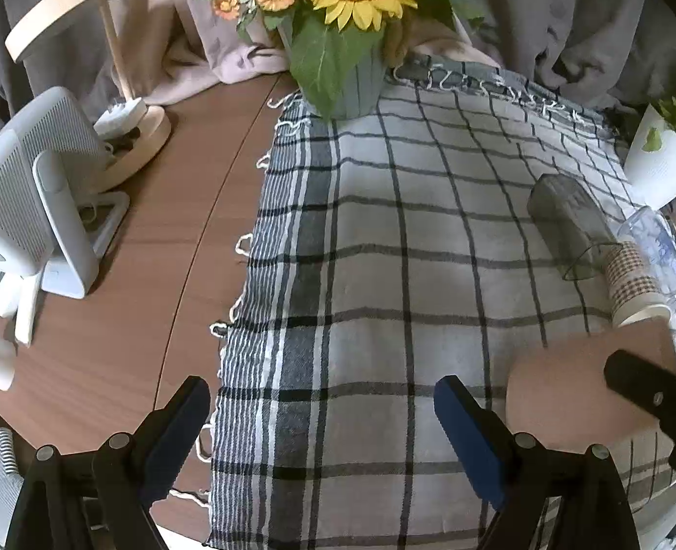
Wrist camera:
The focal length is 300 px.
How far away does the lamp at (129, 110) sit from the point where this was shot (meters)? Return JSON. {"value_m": 0.313}
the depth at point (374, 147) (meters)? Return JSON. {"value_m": 0.305}
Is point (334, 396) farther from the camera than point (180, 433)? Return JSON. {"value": true}
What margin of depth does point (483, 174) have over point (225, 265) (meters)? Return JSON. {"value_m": 0.047}
